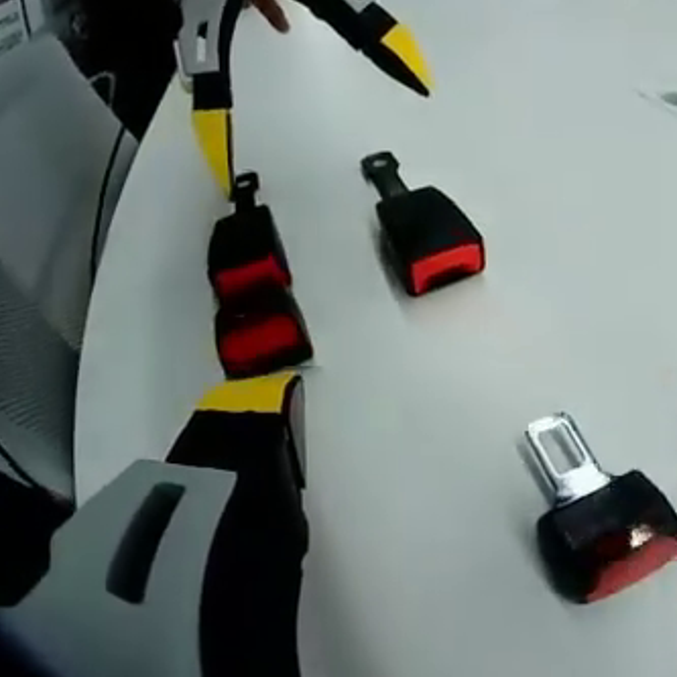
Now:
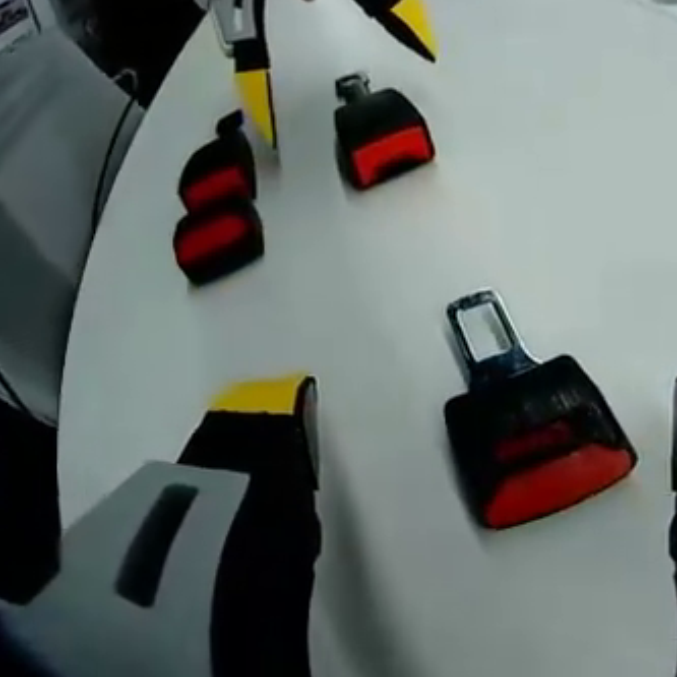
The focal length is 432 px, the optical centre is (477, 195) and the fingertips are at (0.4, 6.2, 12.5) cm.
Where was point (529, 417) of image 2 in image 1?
[610, 521]
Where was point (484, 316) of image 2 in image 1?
[559, 436]
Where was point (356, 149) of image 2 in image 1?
[415, 260]
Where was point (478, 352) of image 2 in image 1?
[558, 469]
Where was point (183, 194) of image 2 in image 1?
[213, 277]
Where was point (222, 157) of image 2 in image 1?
[252, 240]
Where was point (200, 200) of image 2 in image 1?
[231, 286]
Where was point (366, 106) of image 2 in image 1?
[410, 204]
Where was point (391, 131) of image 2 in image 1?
[448, 243]
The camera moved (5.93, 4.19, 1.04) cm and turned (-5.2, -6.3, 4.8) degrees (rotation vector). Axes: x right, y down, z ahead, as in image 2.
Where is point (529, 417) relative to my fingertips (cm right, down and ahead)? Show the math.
Same point in image 1: (610, 521)
Lens distortion: too large to triangulate
Estimated depth ≈ 10.8 cm
Right of the camera ≈ 1.4 cm
Down from the camera ≈ 6.2 cm
Offset = (right, down, depth) − fingertips = (1.4, 6.2, 10.8) − (0.4, 6.2, 12.5) = (1.0, 0.0, -1.7) cm
Between the fingers? yes
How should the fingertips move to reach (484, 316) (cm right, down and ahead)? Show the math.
Same point in image 1: (559, 436)
Lens distortion: too large to triangulate
Estimated depth ≈ 16.5 cm
Right of the camera ≈ 0.3 cm
Down from the camera ≈ 4.8 cm
Offset = (right, down, depth) − fingertips = (0.3, 4.8, 16.5) − (0.4, 6.2, 12.5) = (-0.1, -1.4, 4.0) cm
Between the fingers? no
